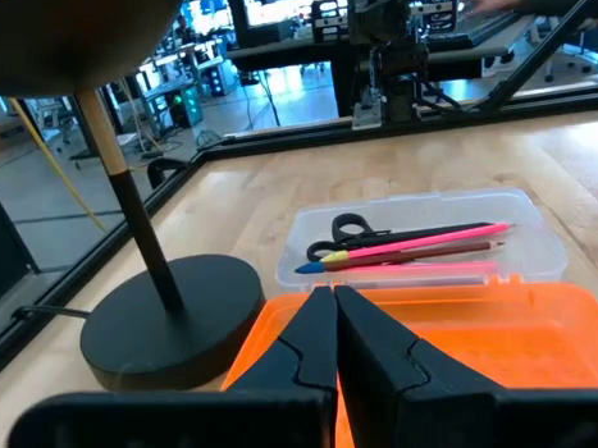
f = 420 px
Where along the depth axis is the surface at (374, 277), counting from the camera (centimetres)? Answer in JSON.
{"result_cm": 33.5}

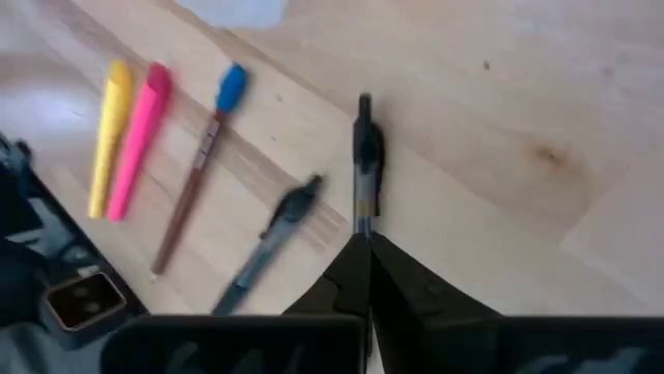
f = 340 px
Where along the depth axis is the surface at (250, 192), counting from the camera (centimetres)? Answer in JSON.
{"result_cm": 19.5}

